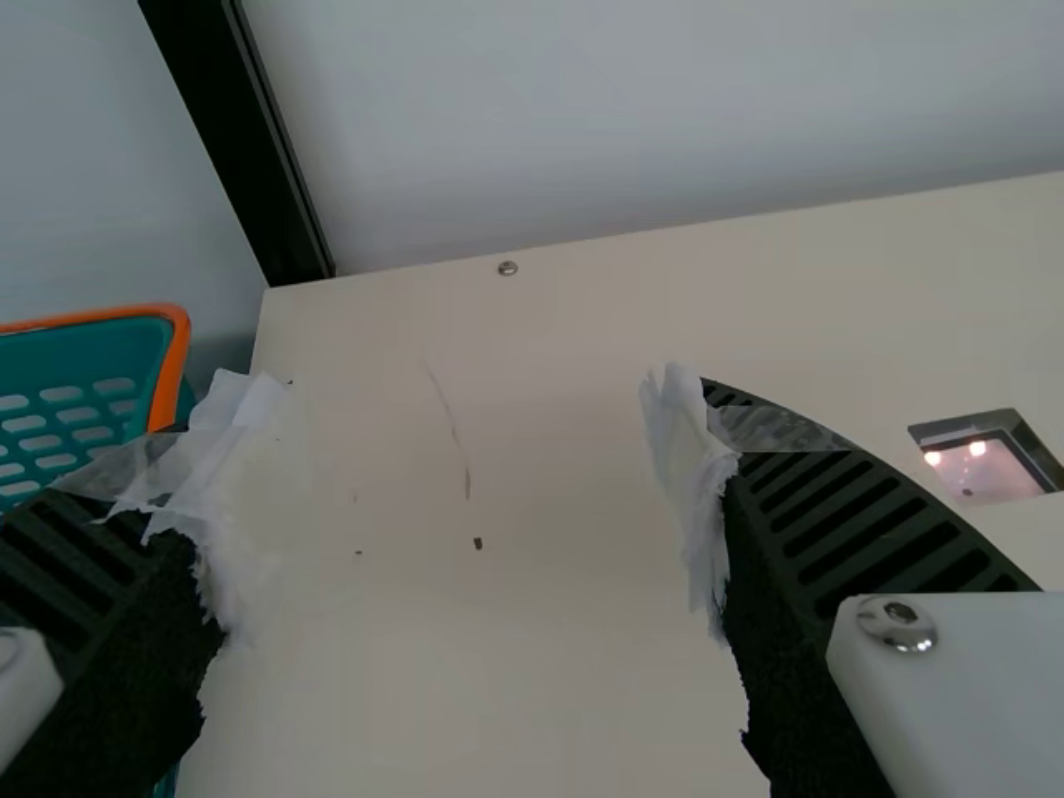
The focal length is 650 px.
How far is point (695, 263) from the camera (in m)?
0.435
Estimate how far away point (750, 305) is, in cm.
40.8
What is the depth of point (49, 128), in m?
0.388
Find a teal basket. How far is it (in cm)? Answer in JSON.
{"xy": [75, 406], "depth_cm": 39.1}
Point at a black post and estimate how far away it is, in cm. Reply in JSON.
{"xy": [250, 150], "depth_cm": 37.2}
